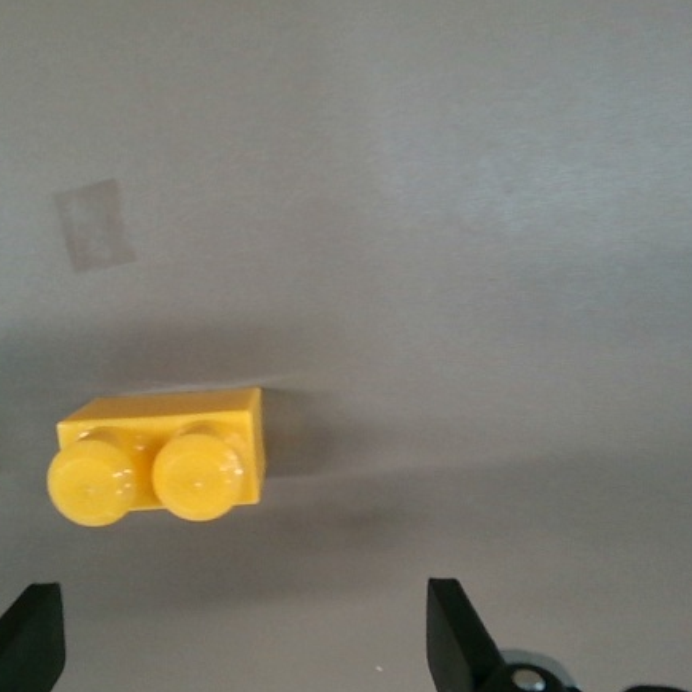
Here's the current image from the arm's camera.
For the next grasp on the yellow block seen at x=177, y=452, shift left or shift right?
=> Left
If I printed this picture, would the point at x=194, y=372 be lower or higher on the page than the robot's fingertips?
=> Higher
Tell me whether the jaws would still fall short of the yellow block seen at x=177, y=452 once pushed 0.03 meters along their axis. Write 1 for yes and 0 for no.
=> 0
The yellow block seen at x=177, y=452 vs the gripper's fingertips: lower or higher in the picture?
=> Higher
